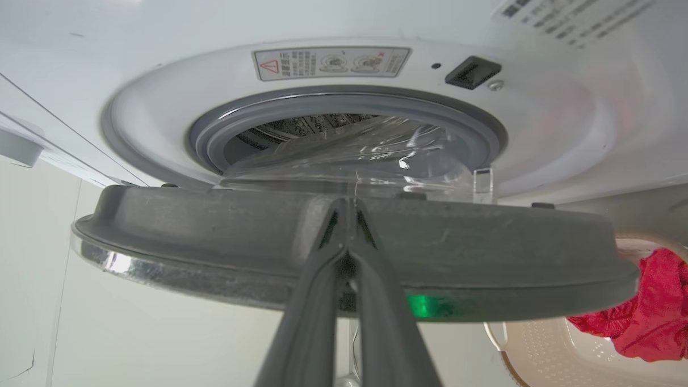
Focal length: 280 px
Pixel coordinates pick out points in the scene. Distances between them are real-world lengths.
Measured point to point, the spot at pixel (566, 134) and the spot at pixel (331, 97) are 20.8 cm apart.
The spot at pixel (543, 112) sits 20.9 cm from the camera.
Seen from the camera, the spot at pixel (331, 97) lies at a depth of 19.3 cm.
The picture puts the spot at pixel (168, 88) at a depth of 17.5 cm.
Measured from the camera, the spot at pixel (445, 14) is 10.4 cm away.
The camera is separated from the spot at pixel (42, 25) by 10.7 cm.
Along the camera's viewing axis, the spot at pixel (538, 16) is 10.4 cm out.
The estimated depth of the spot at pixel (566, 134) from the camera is 24.0 cm.
